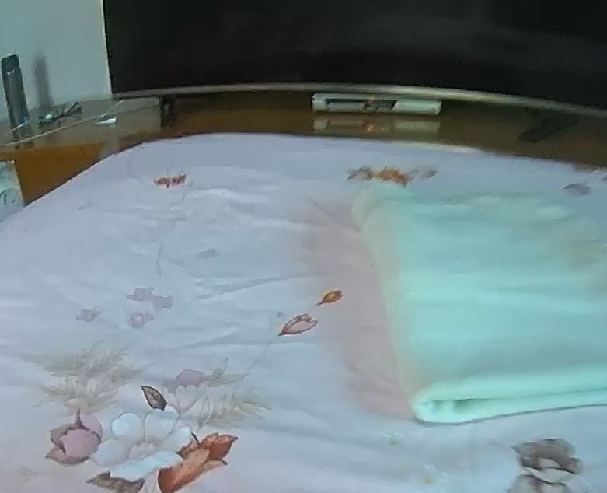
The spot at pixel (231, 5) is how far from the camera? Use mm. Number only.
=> 1206
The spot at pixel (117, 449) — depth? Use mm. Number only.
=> 310
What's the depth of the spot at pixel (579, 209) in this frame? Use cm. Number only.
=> 56.4
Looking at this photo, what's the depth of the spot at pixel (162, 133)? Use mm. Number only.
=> 1258
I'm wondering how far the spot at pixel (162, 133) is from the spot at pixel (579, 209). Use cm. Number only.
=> 94.1
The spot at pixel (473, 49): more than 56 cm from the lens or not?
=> yes
